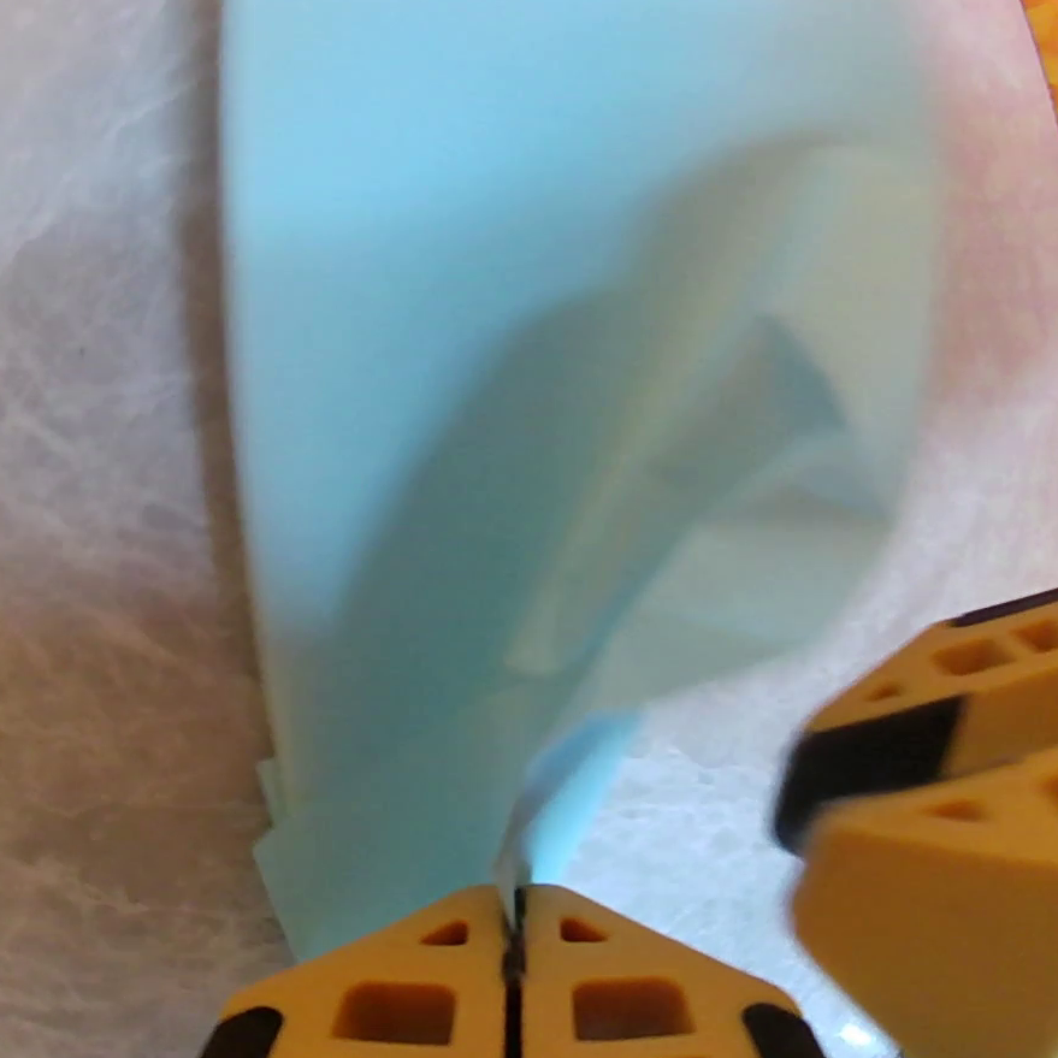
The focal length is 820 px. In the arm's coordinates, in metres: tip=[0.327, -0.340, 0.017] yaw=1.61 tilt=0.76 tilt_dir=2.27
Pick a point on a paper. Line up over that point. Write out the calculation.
Paper: pixel (585, 219)
Going straight down, the gripper lands at: (422, 861)
Offset right in the picture ≈ 0.028 m
Offset up in the picture ≈ 0.085 m
Picture right, in the arm's axes = (cos(yaw), sin(yaw)) = (cos(1.61), sin(1.61)) = (-0.039, 0.999)
Picture up, in the arm's axes = (-sin(yaw), cos(yaw)) = (-0.999, -0.039)
Move = offset right * picture right + offset up * picture up = 0.028 * (-0.039, 0.999) + 0.085 * (-0.999, -0.039) = (-0.086, 0.025) m
Goal = tip + move = (0.327, -0.340) + (-0.086, 0.025) = (0.241, -0.315) m
Distance to move = sqrt((-0.086)^2 + 0.025^2) = 0.090 m
Lined up before the move (within 0.02 m)? 0.090 >= 0.02, so no
